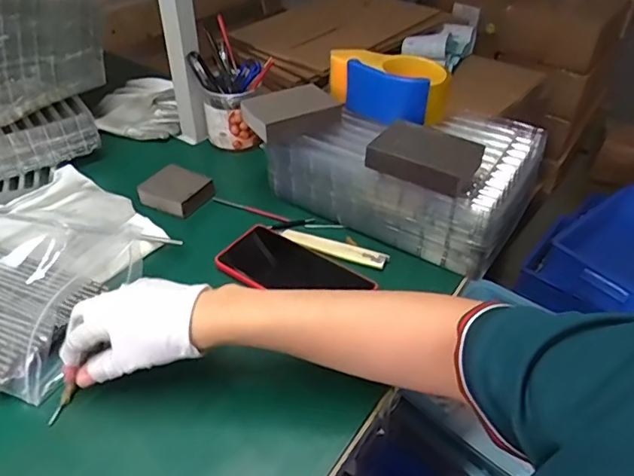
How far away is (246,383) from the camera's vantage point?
1.553 feet

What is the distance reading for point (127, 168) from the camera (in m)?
0.739

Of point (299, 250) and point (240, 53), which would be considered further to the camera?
point (240, 53)

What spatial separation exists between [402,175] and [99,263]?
0.331 m

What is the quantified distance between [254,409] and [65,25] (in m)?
0.527

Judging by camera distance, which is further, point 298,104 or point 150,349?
point 298,104

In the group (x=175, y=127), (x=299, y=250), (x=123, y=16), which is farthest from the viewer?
(x=123, y=16)

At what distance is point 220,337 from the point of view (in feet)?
1.322

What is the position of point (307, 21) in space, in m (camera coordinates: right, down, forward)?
(-0.022, -0.500, 1.209)

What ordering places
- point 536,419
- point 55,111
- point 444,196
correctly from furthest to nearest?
point 55,111 > point 444,196 > point 536,419

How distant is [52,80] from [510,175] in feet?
1.874

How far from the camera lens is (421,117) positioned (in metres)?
0.576

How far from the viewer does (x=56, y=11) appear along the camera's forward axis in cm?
63.6

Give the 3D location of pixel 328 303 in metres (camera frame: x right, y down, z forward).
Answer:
(0.009, 0.050, 0.399)

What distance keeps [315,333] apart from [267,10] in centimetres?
212.2

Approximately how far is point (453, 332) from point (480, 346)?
2.9 cm

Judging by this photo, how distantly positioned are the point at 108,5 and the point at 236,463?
1.715 m

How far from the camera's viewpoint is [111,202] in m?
0.643

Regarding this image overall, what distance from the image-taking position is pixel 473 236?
20.69 inches

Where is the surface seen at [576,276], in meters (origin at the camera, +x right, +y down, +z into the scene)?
(0.640, 0.094, 1.292)

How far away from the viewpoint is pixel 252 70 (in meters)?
0.708

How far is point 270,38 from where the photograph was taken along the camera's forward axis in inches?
47.72

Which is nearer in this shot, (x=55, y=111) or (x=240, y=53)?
(x=55, y=111)
